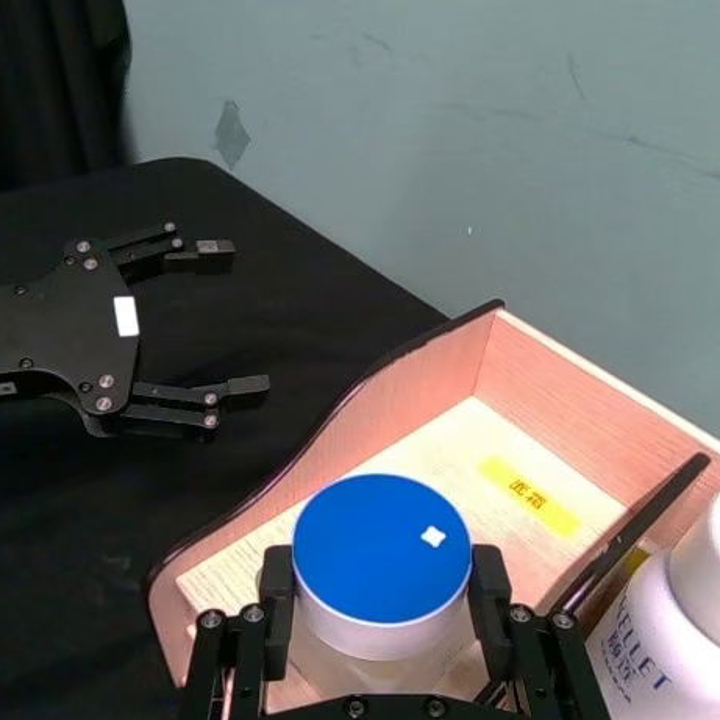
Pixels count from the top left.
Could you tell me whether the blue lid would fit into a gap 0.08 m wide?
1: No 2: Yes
2: Yes

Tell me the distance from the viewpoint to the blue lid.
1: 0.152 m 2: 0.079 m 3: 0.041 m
1: 0.152 m

